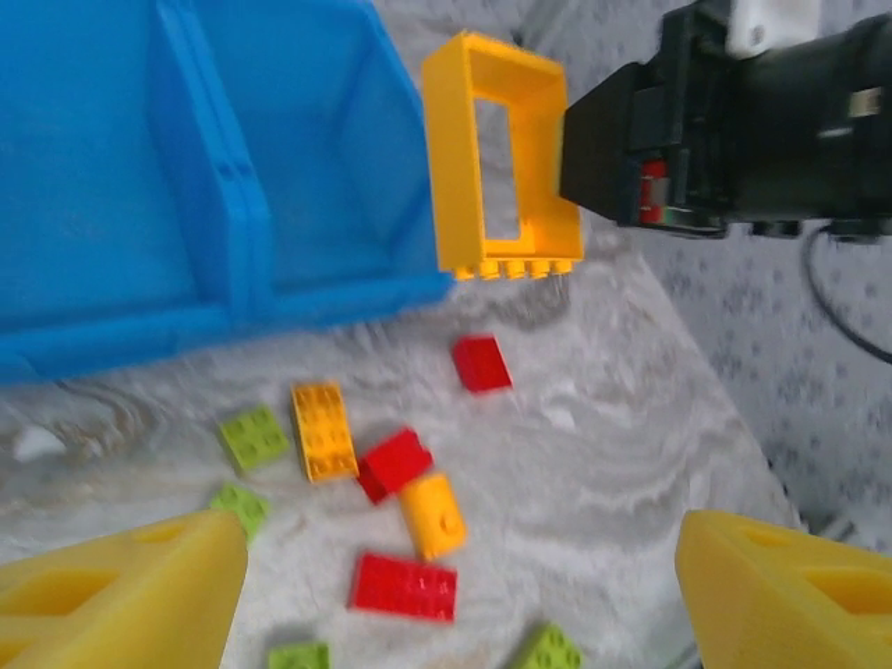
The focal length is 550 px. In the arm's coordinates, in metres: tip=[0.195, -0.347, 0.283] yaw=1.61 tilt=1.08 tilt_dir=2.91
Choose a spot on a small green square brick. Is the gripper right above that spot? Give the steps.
Small green square brick: pixel (252, 509)
Where the gripper would land: (236, 636)
Gap right in the picture: about -0.005 m, ignoring height (the point only appears right of the landing spot because of the viewpoint)
Gap up in the picture: about 0.065 m
Picture right, in the arm's axes = (cos(yaw), sin(yaw)) = (cos(1.61), sin(1.61)) = (-0.039, 0.999)
Picture up, in the arm's axes = (-sin(yaw), cos(yaw)) = (-0.999, -0.039)
Move = gap right * picture right + gap up * picture up = -0.005 * (-0.039, 0.999) + 0.065 * (-0.999, -0.039) = (-0.065, -0.008) m
New position = tip + move = (0.195, -0.347) + (-0.065, -0.008) = (0.130, -0.355) m
Length of the move = sqrt((-0.065)^2 + (-0.008)^2) = 0.065 m
Lined up (within 0.02 m)? 0.065 >= 0.02, so no
